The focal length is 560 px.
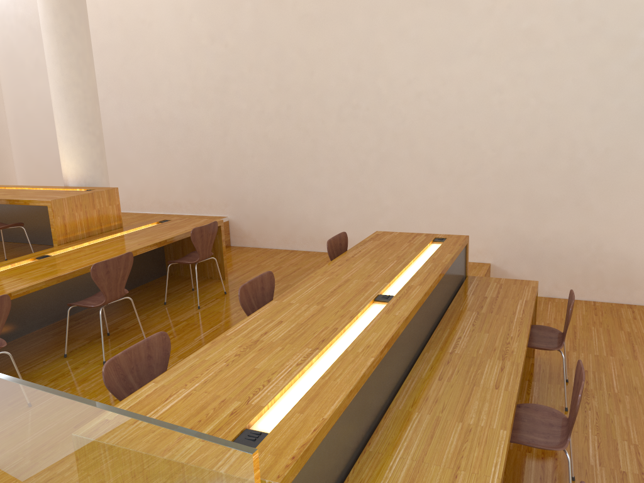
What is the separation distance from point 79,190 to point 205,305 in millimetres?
1674

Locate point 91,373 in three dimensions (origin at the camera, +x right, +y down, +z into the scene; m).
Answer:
(-1.50, 0.86, 3.63)

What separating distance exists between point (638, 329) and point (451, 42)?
3116mm

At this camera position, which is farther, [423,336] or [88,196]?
[88,196]

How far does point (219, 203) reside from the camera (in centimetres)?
693

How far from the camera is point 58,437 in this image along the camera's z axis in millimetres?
1789

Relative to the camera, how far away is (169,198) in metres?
7.23

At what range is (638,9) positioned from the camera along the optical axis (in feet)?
15.6

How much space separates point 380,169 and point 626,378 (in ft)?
10.2

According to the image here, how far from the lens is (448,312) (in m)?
3.62

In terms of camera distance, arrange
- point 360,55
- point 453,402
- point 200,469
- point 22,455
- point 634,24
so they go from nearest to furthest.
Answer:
1. point 200,469
2. point 22,455
3. point 453,402
4. point 634,24
5. point 360,55

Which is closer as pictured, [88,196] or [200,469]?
[200,469]

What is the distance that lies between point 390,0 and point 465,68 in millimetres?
1022

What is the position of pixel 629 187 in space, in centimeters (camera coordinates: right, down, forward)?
(281, -50, 510)

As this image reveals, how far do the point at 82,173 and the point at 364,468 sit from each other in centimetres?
446

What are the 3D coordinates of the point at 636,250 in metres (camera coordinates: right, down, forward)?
(2.93, 0.08, 5.19)

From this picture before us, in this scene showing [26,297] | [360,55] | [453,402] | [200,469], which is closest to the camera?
[200,469]

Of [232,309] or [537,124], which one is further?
[537,124]

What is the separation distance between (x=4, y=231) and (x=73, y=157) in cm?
132

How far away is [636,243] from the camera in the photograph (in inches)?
204

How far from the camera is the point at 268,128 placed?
643 centimetres

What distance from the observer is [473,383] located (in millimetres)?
2688

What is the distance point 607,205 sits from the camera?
520 centimetres
